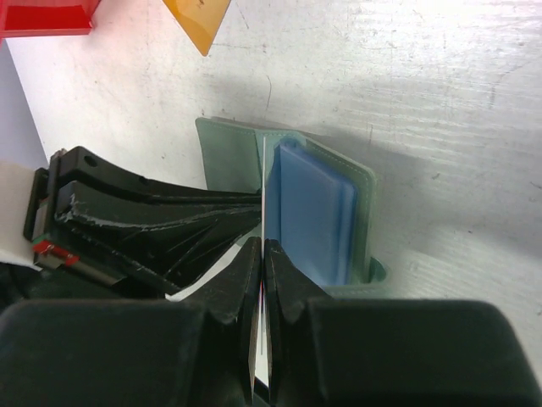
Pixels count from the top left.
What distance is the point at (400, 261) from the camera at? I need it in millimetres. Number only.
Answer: 179
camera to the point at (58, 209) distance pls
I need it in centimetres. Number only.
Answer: 15.3
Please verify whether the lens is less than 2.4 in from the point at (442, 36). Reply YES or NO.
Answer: NO
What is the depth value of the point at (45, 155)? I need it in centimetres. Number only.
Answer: 63.6
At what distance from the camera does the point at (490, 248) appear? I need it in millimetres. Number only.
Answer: 145
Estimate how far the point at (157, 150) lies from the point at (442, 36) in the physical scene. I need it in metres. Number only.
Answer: 0.253
